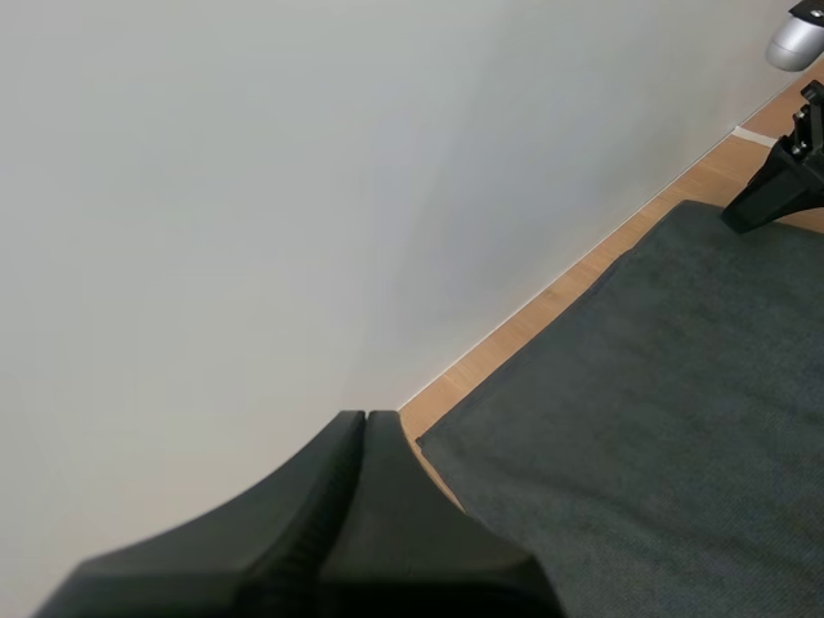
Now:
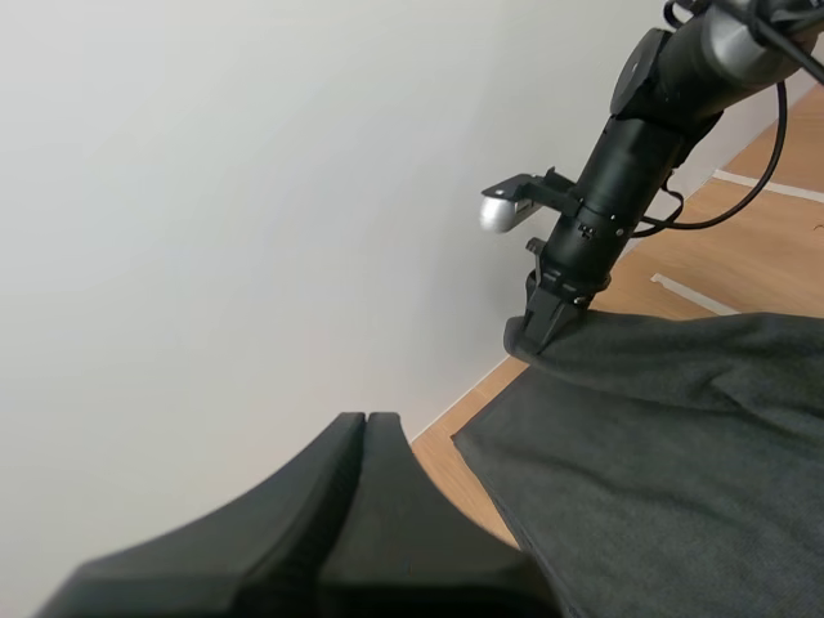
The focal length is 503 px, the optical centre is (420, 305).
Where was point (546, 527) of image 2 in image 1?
[564, 575]
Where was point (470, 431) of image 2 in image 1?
[446, 436]
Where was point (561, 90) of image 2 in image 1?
out of view
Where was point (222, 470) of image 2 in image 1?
[83, 509]
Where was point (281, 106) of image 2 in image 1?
out of view
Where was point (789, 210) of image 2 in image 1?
out of view
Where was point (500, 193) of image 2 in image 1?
moved
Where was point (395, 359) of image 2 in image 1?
[352, 343]
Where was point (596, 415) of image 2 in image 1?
[617, 423]
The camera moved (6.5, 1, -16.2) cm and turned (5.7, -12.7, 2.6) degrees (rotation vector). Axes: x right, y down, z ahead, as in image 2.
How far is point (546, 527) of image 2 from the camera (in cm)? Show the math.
Match in image 1: (564, 575)
Lens distortion: small
With the camera's turn undone = (564, 575) rotated by (-5.7, 12.7, -2.6) degrees = (726, 665)
Shift in x = 726 - 546 = 180 px
Pixels from centre = 726 - 420 = 306 px
Depth = (focal length * move right - pixels from centre * move ahead) / shift = (503 * 6.5 - 306 * (-16.2)) / 180 = (3269.5 - (-4957.2)) / 180 = 8226.7 / 180 = 45.7 cm
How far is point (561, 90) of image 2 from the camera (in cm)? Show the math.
Match in image 1: out of view, so can't triangulate
Depth by eye ~ 49.4 cm
